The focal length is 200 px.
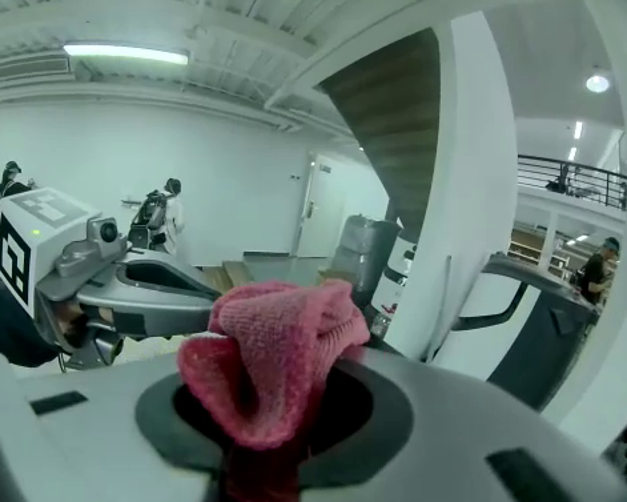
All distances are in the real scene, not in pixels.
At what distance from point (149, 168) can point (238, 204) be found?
4.887ft

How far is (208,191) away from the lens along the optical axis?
8.955 feet

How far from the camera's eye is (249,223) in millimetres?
3297

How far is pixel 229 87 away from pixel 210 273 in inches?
112.41

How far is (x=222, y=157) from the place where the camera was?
8.788ft

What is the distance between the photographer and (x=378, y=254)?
7.680ft

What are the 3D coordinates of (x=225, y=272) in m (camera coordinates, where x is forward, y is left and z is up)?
(2.991, 1.385, -0.354)

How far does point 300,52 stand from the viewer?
1.34 metres

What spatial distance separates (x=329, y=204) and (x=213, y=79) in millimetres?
2964

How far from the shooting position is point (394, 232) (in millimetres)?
2360

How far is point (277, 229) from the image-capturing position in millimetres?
3645

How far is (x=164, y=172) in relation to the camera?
226.2 cm

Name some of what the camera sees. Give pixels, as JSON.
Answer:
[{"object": "crumpled pink cloth", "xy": [277, 357]}]

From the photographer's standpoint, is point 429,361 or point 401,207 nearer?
point 429,361

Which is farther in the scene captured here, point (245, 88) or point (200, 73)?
point (245, 88)

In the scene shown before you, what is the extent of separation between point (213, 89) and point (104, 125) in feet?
5.43

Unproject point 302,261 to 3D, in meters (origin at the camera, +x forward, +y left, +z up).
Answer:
(4.076, 0.211, -0.217)

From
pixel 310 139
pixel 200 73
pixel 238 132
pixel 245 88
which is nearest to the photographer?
pixel 200 73
